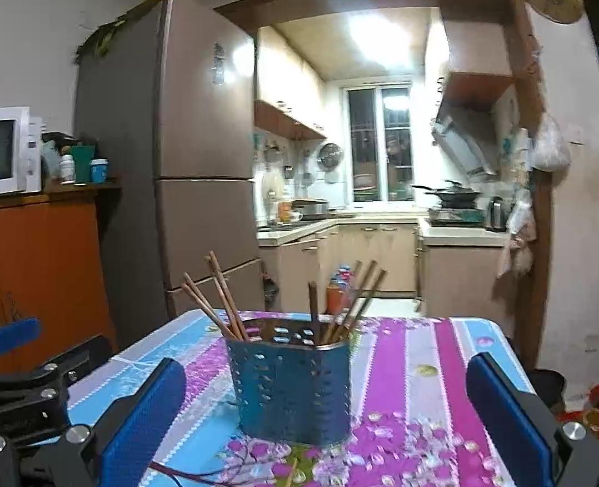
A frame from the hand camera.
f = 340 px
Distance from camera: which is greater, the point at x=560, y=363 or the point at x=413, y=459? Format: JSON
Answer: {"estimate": "point at x=560, y=363"}
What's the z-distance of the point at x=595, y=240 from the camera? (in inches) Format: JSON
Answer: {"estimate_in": 43.4}
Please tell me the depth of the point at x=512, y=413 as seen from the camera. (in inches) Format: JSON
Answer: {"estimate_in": 2.8}
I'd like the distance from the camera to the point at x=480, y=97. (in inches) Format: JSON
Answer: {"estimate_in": 70.7}
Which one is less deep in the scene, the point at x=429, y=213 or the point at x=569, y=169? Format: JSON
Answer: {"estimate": "point at x=569, y=169"}
